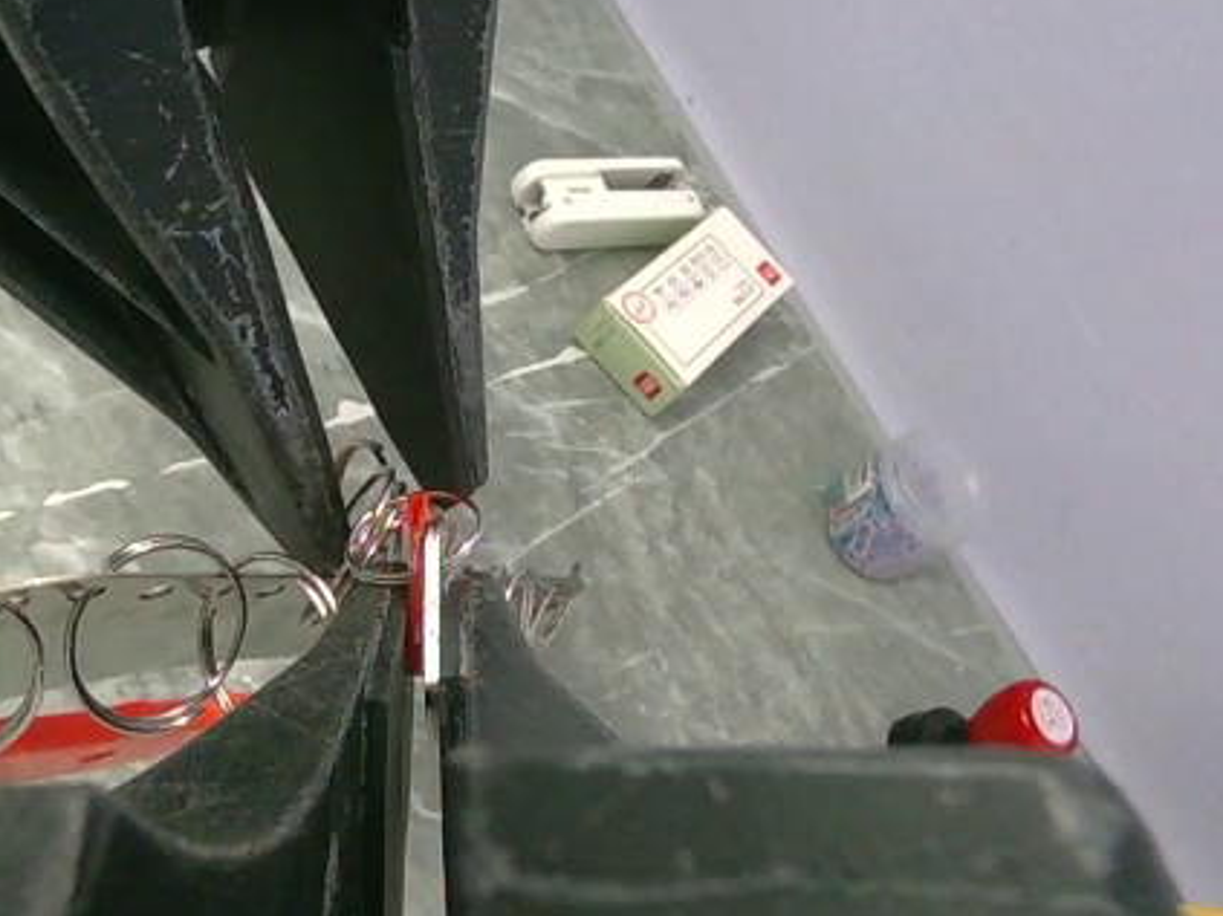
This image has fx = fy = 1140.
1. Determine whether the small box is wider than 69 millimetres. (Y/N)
N
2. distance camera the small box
about 523 millimetres
